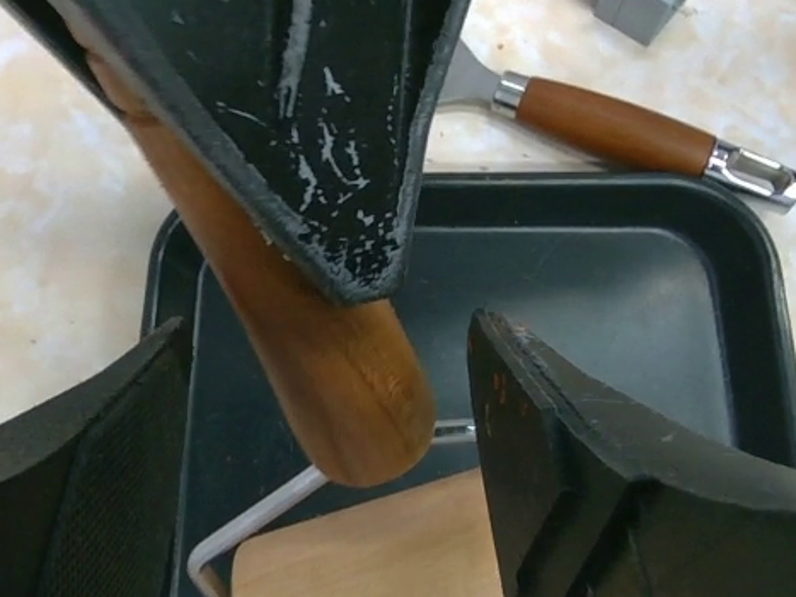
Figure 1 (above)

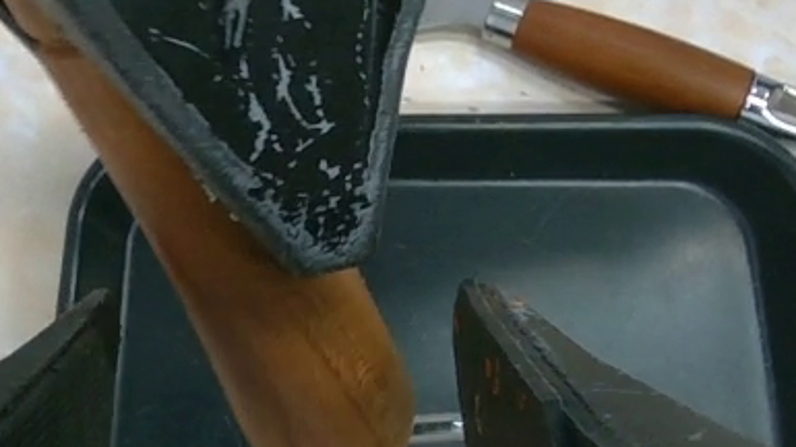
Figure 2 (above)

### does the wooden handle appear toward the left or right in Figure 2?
right

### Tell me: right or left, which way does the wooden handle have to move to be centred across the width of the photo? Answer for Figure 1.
left

